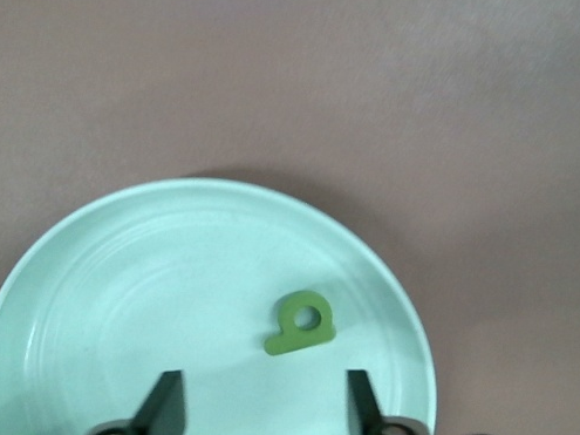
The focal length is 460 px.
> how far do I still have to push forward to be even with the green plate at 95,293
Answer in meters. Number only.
0.055
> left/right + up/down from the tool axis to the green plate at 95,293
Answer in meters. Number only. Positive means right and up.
(-0.084, 0.020)
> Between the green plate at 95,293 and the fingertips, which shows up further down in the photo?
the fingertips
